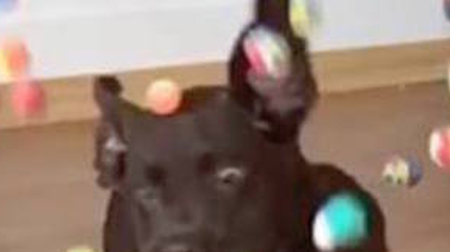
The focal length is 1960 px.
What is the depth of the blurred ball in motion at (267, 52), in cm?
167.6
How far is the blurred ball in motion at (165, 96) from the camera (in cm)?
171.5
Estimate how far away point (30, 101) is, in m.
1.865
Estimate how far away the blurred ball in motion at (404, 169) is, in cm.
228.0
